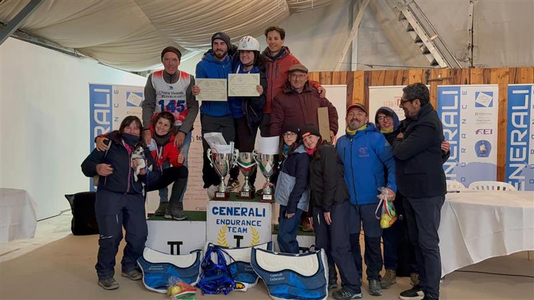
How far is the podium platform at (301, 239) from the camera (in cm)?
342.6
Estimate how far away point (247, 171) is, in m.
3.650
